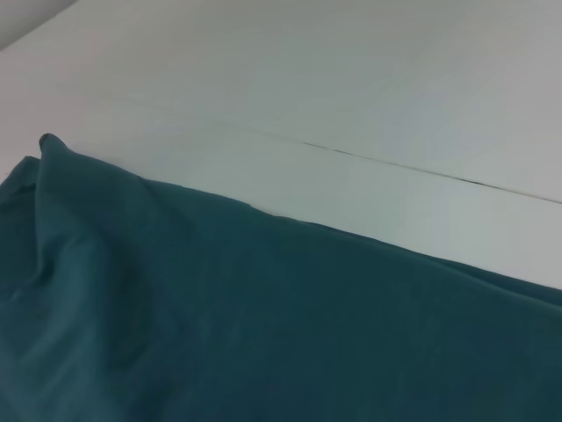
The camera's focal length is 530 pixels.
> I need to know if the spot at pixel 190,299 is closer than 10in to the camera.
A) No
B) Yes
A) No
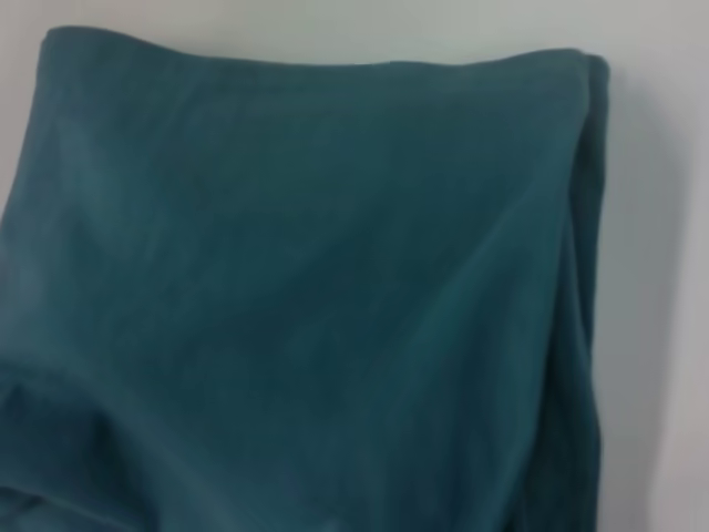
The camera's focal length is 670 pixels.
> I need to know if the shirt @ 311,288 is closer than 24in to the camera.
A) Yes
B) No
A) Yes
